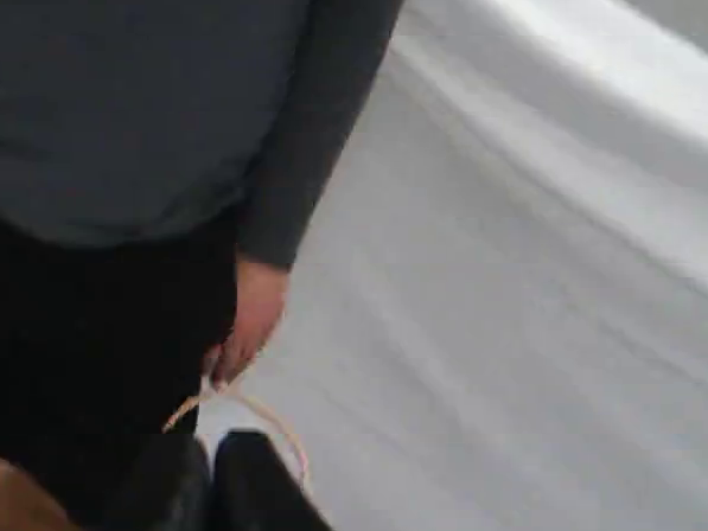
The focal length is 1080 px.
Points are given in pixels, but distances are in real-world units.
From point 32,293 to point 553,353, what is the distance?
1.462ft

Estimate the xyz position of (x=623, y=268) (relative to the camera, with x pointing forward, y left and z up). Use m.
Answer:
(0.827, -0.195, -0.002)

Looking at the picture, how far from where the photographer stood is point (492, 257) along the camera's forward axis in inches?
34.85

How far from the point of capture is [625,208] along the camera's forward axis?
819 millimetres

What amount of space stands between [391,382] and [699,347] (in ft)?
0.820

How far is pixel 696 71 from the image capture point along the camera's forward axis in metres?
0.830

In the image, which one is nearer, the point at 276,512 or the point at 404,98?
the point at 276,512

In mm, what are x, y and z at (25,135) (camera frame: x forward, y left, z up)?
(856, 268, 106)

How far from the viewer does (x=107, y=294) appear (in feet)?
3.111

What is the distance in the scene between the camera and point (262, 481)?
0.333ft

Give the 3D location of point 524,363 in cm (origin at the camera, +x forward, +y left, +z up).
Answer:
(86.9, -13.1, -7.6)

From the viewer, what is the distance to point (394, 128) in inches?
36.75

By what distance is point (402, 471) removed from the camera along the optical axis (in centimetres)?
92.4

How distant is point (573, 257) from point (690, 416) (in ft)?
0.456

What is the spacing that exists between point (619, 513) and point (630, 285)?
168 millimetres

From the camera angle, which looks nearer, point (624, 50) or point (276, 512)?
point (276, 512)

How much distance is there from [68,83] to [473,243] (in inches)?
13.82

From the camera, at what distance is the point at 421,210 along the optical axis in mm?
921

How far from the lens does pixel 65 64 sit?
0.830 metres

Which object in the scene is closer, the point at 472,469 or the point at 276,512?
the point at 276,512

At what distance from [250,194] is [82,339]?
204 millimetres
